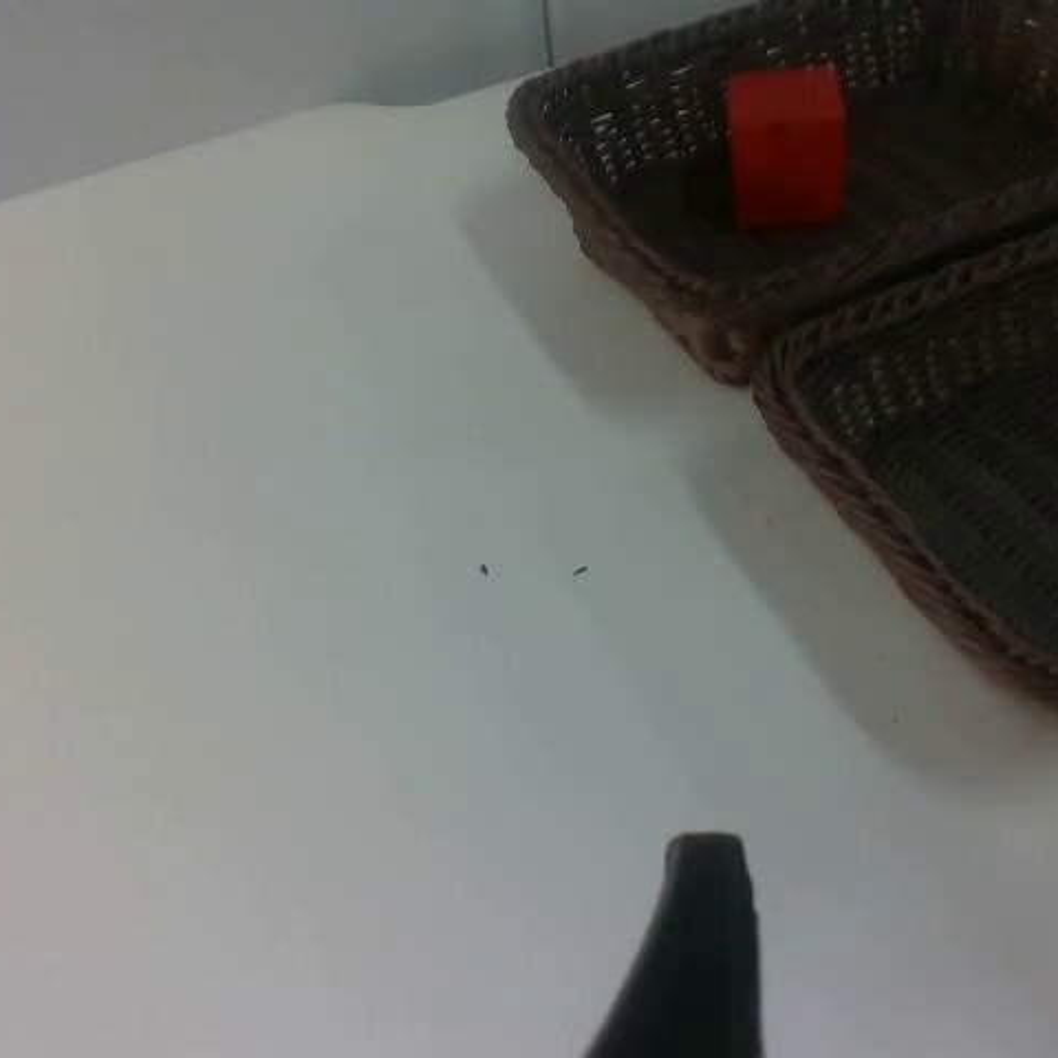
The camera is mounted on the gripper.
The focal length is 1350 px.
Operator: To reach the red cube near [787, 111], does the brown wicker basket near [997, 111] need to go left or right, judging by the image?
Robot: left
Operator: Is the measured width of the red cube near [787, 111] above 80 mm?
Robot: no
